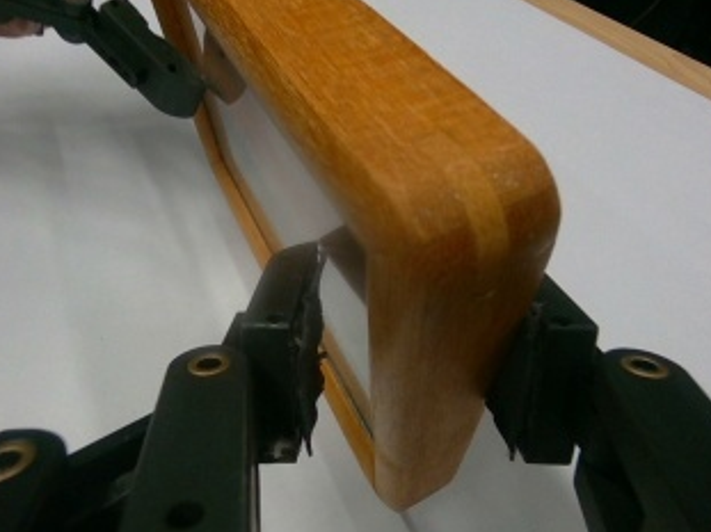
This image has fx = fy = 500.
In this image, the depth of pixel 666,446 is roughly 5.7 cm.
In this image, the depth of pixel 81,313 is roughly 20.6 cm.
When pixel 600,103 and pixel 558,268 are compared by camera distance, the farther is pixel 600,103.
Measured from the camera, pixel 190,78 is 17.1 cm away.
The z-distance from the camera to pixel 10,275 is 21.6 cm.
